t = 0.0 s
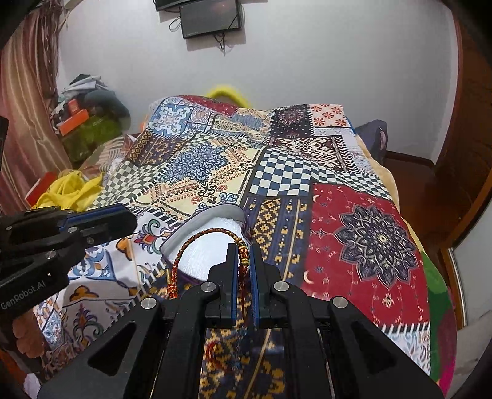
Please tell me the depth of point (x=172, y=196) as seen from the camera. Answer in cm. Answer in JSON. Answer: {"result_cm": 26.1}
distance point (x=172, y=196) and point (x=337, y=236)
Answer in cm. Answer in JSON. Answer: {"result_cm": 22.1}
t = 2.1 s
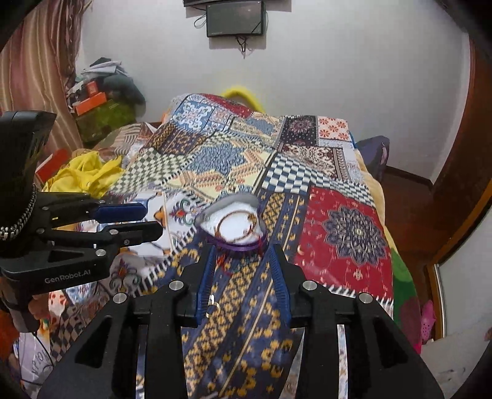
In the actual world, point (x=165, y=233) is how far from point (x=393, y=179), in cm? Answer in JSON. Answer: {"result_cm": 186.2}
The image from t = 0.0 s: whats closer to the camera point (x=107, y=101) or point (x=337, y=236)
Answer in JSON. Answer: {"result": "point (x=337, y=236)"}
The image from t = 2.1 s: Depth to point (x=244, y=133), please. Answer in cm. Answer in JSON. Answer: {"result_cm": 58.9}
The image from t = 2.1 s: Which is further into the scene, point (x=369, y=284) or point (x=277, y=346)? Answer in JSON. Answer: {"result": "point (x=369, y=284)"}
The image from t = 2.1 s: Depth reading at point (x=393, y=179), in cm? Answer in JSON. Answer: {"result_cm": 131.0}
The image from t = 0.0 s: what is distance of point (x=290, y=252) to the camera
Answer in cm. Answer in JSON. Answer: {"result_cm": 18.8}
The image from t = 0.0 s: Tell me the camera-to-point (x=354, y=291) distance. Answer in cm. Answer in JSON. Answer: {"result_cm": 13.6}
